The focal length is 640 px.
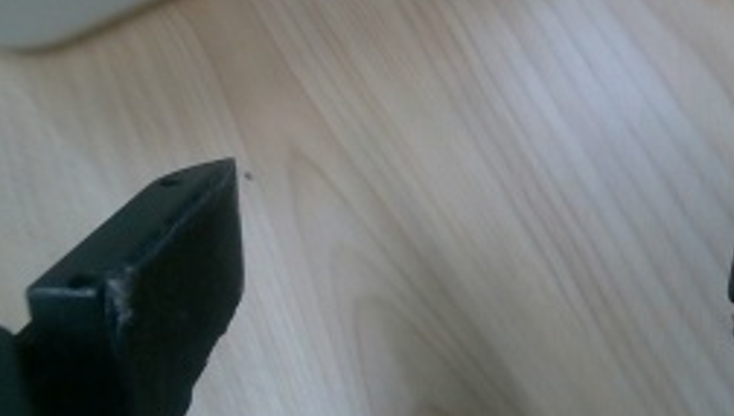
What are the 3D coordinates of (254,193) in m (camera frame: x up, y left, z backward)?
(0.004, 0.031, -0.181)

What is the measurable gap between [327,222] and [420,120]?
0.039 meters

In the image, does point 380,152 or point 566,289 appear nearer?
point 566,289

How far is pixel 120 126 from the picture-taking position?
0.196 m

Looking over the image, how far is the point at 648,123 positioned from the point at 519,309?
6.3 centimetres

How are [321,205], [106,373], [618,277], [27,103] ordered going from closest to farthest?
[106,373], [618,277], [321,205], [27,103]

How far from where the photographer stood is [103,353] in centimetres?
6.8

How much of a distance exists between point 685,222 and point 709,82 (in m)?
0.043

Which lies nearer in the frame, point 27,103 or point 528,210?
point 528,210

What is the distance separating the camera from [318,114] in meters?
0.185

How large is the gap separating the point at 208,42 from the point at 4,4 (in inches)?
2.20

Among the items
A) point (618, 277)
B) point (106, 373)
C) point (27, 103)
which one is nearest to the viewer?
point (106, 373)

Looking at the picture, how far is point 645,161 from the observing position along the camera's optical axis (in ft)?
0.538

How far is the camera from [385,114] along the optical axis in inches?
7.15

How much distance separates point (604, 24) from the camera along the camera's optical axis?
179 millimetres

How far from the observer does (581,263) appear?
0.159 m

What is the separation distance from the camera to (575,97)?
173mm

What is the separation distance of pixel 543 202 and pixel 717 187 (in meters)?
0.046

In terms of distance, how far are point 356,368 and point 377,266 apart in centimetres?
2.6

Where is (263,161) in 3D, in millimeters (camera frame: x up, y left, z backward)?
(14, 29, -184)

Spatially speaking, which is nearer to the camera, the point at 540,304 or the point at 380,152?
the point at 540,304

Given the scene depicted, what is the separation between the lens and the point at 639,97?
17.0 centimetres

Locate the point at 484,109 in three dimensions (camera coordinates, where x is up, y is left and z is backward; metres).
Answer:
(0.028, -0.034, -0.177)
